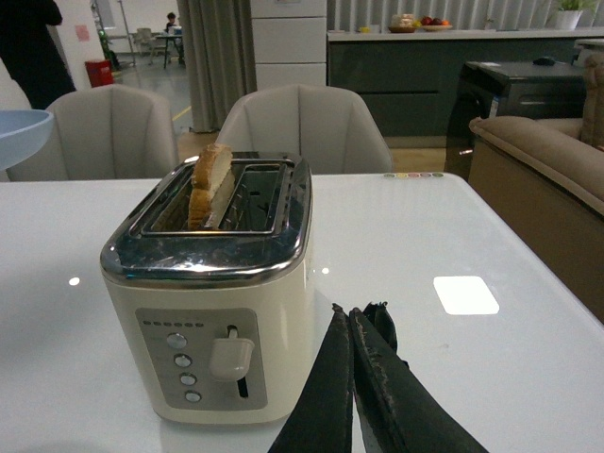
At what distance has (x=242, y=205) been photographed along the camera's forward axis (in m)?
0.384

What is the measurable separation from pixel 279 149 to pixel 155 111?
34.8 cm

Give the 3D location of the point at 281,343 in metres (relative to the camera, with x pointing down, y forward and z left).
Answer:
(0.084, 0.280, 0.016)

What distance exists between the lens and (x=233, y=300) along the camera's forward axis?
0.809ft

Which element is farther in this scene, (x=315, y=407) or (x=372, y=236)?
(x=372, y=236)

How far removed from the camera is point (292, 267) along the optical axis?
25.8 cm

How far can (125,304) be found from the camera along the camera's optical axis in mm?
252

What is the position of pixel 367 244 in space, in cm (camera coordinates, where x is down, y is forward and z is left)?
(2.3, 61.6, -10.4)

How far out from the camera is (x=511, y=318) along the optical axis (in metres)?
0.465

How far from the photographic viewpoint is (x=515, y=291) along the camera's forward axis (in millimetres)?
510

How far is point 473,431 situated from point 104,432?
1.127 feet

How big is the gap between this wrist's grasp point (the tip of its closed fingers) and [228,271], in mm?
153

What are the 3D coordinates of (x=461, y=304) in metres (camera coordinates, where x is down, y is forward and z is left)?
(0.096, 0.490, -0.207)

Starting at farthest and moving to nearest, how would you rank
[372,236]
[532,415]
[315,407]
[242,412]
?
1. [372,236]
2. [532,415]
3. [242,412]
4. [315,407]

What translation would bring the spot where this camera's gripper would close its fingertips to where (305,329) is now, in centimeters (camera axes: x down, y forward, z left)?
(5.9, 20.8, 0.7)

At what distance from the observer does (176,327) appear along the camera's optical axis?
257mm

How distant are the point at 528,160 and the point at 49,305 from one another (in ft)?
4.606

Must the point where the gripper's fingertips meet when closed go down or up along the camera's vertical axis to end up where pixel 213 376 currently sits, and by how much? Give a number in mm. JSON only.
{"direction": "down", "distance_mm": 69}

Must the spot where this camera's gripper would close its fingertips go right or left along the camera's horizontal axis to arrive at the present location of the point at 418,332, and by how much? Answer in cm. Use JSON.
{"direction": "right", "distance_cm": 13.0}

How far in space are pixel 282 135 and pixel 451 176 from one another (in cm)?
44.8

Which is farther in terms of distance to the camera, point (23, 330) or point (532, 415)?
point (23, 330)

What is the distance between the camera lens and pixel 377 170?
959mm

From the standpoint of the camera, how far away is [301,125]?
1.016m

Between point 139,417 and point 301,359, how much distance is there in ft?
0.593

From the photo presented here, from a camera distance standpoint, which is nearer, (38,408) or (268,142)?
(38,408)

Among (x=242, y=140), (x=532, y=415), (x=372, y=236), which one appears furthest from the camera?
(x=242, y=140)

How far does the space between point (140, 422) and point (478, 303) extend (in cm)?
41.9
